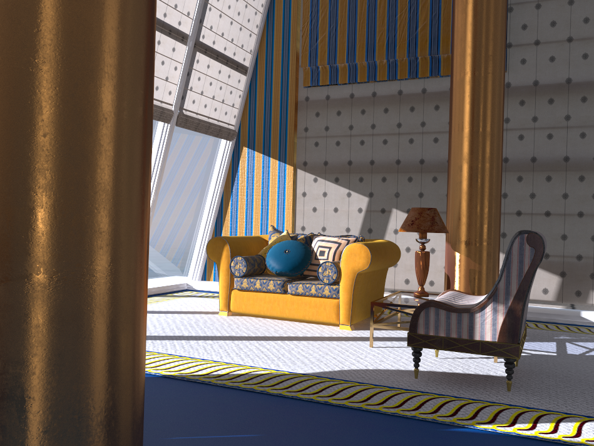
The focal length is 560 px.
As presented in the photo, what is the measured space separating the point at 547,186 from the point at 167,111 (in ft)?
15.0

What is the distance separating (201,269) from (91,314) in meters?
7.23

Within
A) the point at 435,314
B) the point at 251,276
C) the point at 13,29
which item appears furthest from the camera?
the point at 251,276

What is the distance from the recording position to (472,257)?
5.03 meters

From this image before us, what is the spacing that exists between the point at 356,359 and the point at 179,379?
1.30m

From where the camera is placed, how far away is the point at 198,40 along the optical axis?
6.85 metres

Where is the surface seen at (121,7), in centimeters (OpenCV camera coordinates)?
(-38, -47, 121)

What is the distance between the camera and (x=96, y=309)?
3.87 ft

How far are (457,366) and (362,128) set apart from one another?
4163 millimetres

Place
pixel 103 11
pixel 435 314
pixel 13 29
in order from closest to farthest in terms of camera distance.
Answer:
pixel 13 29, pixel 103 11, pixel 435 314

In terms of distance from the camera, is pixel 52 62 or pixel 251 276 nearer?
pixel 52 62

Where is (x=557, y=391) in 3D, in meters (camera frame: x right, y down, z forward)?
(1.59, 1.03, 3.35)

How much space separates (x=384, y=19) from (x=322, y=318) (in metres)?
4.07

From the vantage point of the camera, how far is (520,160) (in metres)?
6.55

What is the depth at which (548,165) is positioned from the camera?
6415mm

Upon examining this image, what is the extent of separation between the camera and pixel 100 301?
1186mm

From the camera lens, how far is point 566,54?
636cm

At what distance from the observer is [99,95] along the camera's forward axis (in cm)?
117

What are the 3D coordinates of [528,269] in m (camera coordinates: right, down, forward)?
(1.34, 0.27, 3.19)

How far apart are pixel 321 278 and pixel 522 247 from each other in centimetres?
233

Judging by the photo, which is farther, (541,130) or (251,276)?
(541,130)

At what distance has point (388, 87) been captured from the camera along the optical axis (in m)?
7.24
